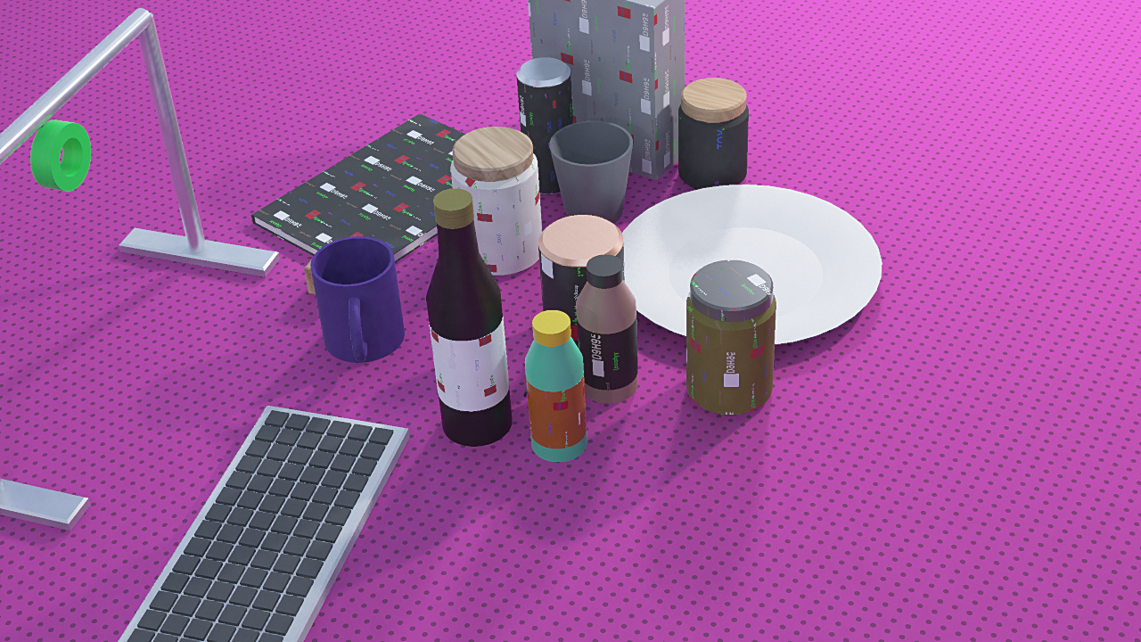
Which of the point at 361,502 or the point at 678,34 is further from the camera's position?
the point at 678,34

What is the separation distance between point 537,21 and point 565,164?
0.177m

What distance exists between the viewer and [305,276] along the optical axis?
1.553 metres

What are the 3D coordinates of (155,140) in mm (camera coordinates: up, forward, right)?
(197, 1758, -452)

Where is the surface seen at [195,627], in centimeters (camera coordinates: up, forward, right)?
(-22.6, 119.4, -27.7)

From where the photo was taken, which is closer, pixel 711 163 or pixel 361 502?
pixel 361 502

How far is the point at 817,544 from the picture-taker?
4.111 feet

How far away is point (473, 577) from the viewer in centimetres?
124.2

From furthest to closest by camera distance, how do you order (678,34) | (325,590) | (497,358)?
(678,34) → (497,358) → (325,590)

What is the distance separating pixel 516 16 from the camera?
194.0 cm

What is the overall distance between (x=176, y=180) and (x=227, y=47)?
438 millimetres

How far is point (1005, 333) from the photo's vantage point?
144.1 centimetres

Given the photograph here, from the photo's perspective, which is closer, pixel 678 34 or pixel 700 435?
pixel 700 435

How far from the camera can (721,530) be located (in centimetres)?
126.9

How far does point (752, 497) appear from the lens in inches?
50.99

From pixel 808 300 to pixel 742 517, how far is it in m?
0.281

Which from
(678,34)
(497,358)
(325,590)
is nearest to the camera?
(325,590)

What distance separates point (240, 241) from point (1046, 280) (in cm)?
77.8

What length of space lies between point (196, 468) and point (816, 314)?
22.04 inches

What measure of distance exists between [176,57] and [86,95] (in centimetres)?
11.9

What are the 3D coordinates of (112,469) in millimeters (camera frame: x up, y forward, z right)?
(-125, 1355, -384)

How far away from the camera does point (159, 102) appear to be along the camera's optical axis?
1.466 metres

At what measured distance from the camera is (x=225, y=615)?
47.29 inches
